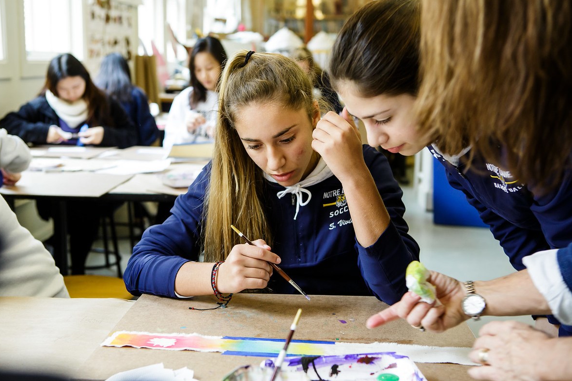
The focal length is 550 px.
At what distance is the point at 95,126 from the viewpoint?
11.7 ft

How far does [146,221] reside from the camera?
4560mm

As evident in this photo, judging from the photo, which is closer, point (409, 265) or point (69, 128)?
point (409, 265)

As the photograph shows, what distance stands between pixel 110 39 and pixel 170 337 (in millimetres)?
4649

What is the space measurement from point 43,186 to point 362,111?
171cm

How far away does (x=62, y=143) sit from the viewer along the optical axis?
340 cm

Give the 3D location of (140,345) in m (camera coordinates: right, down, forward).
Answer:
(-0.27, 0.28, 1.00)

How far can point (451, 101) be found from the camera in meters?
0.77

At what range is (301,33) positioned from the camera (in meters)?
11.0

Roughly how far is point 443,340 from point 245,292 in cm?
52

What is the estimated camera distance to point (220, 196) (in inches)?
55.0

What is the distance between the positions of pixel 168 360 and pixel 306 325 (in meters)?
0.29

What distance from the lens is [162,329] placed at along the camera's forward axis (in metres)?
1.07

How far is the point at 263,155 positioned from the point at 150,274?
40cm

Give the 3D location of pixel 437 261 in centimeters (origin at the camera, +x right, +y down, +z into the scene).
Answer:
(101, 47, 364)

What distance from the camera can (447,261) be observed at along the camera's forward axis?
3653mm

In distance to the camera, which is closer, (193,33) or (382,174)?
(382,174)

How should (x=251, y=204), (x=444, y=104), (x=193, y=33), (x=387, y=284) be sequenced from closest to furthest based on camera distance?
(x=444, y=104) → (x=387, y=284) → (x=251, y=204) → (x=193, y=33)

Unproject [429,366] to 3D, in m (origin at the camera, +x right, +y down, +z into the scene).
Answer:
(0.25, 0.30, 0.95)

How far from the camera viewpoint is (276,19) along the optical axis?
1116 cm

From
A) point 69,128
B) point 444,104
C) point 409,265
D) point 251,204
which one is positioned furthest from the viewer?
point 69,128

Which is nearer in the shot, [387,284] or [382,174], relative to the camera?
[387,284]

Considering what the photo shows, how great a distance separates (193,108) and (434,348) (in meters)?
3.06
